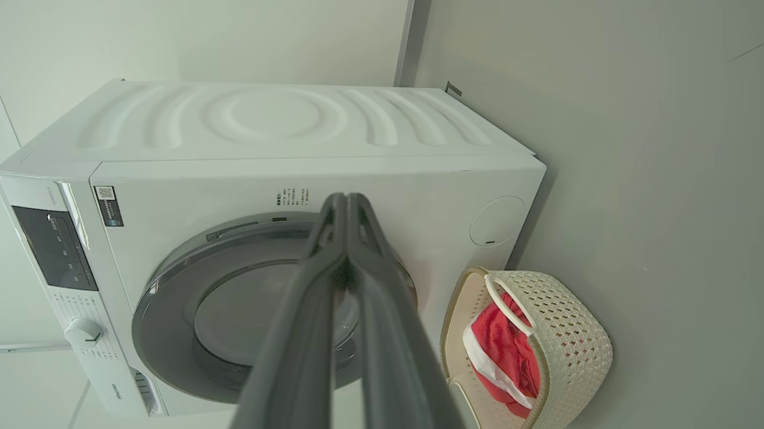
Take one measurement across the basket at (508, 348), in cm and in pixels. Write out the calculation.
True span ~ 27.6 cm
Endpoints: (441, 348), (611, 348)
Apparent span = 611 - 441 = 170 px
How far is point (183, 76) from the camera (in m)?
0.948
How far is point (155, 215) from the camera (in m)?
0.479
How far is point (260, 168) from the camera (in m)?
0.480
